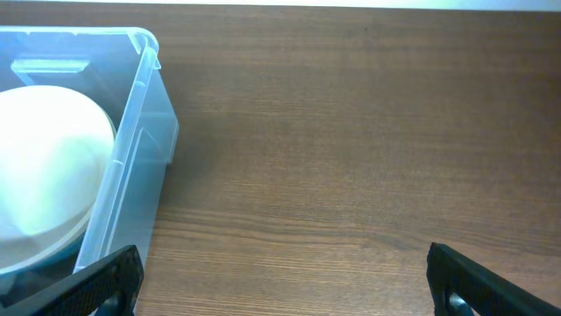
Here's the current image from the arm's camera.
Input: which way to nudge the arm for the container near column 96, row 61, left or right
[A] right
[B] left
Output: B
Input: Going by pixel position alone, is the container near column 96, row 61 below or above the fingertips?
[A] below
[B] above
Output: B
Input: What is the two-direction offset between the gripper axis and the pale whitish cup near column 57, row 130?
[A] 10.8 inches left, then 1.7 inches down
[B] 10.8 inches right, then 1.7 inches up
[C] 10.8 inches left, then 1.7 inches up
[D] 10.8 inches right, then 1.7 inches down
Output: A
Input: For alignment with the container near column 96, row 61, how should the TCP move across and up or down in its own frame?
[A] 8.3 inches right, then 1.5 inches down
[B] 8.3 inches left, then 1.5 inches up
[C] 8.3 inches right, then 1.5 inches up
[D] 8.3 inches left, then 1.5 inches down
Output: B
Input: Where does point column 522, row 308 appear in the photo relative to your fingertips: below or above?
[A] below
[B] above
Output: A
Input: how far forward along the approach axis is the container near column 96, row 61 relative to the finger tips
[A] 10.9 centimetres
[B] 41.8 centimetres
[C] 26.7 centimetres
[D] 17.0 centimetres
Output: C
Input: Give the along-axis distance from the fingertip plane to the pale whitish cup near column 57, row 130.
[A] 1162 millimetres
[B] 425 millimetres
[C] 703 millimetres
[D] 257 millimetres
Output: D
